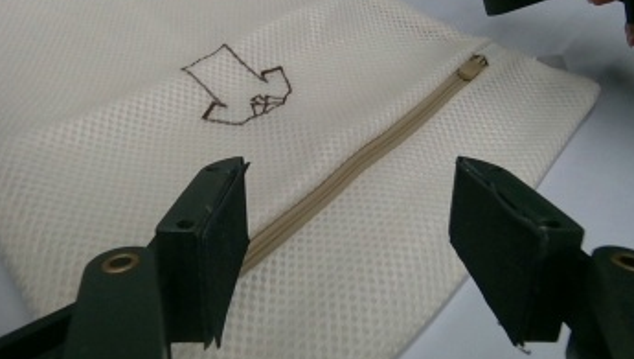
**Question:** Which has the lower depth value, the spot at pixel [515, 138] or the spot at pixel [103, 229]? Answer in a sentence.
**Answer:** Between the spot at pixel [515, 138] and the spot at pixel [103, 229], the one closer to the camera is the spot at pixel [103, 229].

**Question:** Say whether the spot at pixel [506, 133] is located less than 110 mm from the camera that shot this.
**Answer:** No.

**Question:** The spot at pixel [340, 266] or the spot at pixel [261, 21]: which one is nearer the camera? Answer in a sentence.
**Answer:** Measured from the camera, the closer of the spot at pixel [340, 266] and the spot at pixel [261, 21] is the spot at pixel [340, 266].

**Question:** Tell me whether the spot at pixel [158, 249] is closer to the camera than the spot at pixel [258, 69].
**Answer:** Yes.

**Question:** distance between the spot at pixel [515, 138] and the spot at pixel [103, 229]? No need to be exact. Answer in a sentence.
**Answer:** In the real scene, the spot at pixel [515, 138] and the spot at pixel [103, 229] are separated by 215 mm, point to point.

